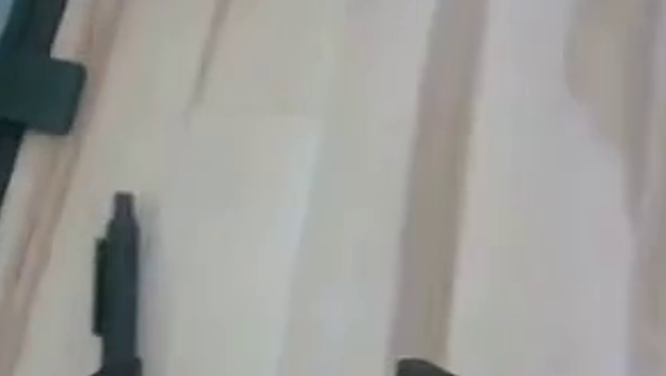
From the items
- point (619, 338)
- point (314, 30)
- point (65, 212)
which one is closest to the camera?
point (619, 338)

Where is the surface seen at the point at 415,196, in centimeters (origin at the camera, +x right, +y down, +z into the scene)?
(2.3, 0.3, 22.3)

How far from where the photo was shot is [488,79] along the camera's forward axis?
0.237 m

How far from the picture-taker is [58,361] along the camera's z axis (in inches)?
8.10

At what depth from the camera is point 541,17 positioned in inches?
9.66

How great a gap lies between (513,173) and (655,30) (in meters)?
0.061

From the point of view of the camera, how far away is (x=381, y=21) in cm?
24.9

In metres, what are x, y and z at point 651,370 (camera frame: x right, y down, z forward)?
(0.079, 0.046, 0.199)

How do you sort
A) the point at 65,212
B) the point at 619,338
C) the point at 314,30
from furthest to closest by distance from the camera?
1. the point at 314,30
2. the point at 65,212
3. the point at 619,338

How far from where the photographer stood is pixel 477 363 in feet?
0.661

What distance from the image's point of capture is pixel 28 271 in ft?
0.716

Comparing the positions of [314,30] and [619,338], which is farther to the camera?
[314,30]

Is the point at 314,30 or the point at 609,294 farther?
the point at 314,30

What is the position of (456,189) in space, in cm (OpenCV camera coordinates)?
(3.4, 0.1, 22.3)

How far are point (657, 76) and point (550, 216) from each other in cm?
5.3

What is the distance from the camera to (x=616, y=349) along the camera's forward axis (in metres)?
0.202

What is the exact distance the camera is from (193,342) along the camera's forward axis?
0.678 ft

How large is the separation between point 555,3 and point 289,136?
0.296 ft

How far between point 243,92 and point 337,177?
0.043 meters

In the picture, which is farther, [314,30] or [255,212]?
[314,30]

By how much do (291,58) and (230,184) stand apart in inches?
1.86

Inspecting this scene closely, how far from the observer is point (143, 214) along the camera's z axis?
22.5cm

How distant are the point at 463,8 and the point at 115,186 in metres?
0.122
